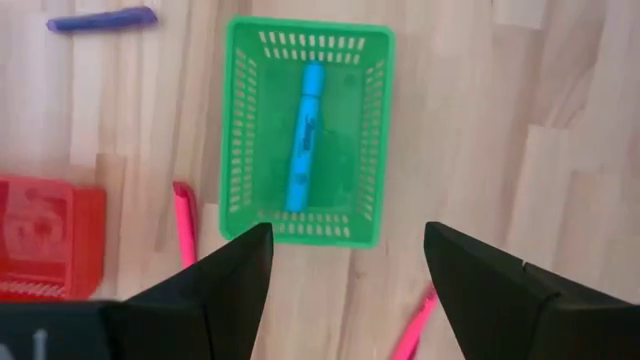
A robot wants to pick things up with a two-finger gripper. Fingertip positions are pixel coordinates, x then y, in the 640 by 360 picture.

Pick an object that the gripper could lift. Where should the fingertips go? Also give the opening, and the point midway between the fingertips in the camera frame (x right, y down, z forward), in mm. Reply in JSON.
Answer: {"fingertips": [[63, 205], [130, 221]], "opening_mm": 56, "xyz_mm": [-185, 25, 263]}

